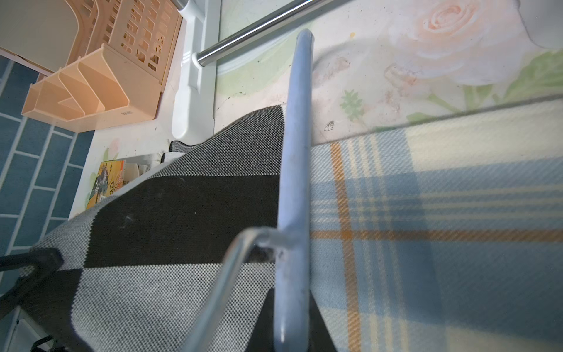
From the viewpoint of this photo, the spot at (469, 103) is 0.169 m away.
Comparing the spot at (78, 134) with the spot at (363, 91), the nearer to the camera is the spot at (363, 91).
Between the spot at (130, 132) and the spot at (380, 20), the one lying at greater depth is the spot at (130, 132).
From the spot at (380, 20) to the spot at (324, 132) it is 0.133 m.
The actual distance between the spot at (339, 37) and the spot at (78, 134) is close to 0.645 m.
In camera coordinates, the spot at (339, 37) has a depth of 0.241 m.
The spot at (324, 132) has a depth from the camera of 0.222 m.
